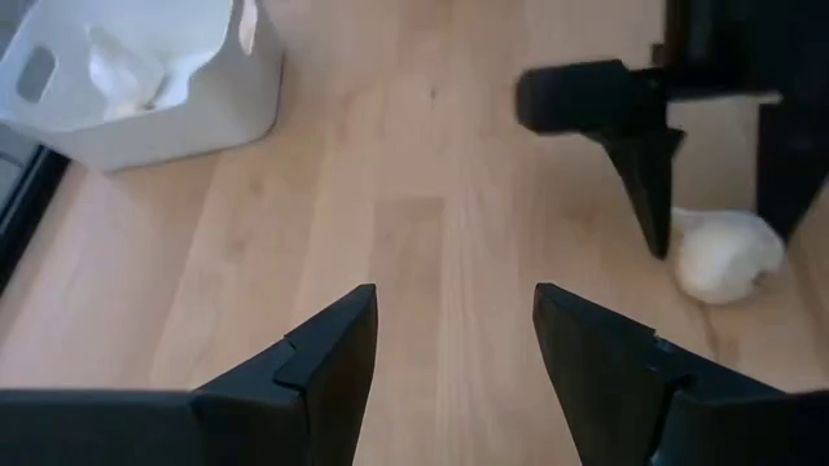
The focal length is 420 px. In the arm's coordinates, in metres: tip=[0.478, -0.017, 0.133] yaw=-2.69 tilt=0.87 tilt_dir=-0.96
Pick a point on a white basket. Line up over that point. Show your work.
White basket: pixel (211, 114)
Spot straight below the gripper: (483, 391)
Offset right in the picture ≈ -0.181 m
Offset up in the picture ≈ 0.191 m
Picture right, in the arm's axes = (cos(yaw), sin(yaw)) = (cos(-2.69), sin(-2.69)) = (-0.900, -0.436)
Picture up, in the arm's axes = (-sin(yaw), cos(yaw)) = (0.436, -0.900)
Move = offset right · picture right + offset up · picture up = -0.181 · (-0.900, -0.436) + 0.191 · (0.436, -0.900) = (0.246, -0.093) m
New position = tip + move = (0.478, -0.017) + (0.246, -0.093) = (0.724, -0.110) m
Length of the move = √(0.246² + (-0.093)²) = 0.263 m
Lined up already (within 0.02 m)? 0.263 ≥ 0.02, so no
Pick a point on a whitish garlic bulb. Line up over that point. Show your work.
Whitish garlic bulb: pixel (732, 250)
Spot straight below the gripper: (483, 391)
Offset right in the picture ≈ 0.126 m
Offset up in the picture ≈ 0.056 m
Picture right, in the arm's axes = (cos(yaw), sin(yaw)) = (cos(-2.69), sin(-2.69)) = (-0.900, -0.436)
Picture up, in the arm's axes = (-sin(yaw), cos(yaw)) = (0.436, -0.900)
Move = offset right · picture right + offset up · picture up = 0.126 · (-0.900, -0.436) + 0.056 · (0.436, -0.900) = (-0.089, -0.105) m
New position = tip + move = (0.478, -0.017) + (-0.089, -0.105) = (0.389, -0.122) m
Length of the move = √((-0.089)² + (-0.105)²) = 0.138 m
Lined up already (within 0.02 m)? 0.138 ≥ 0.02, so no
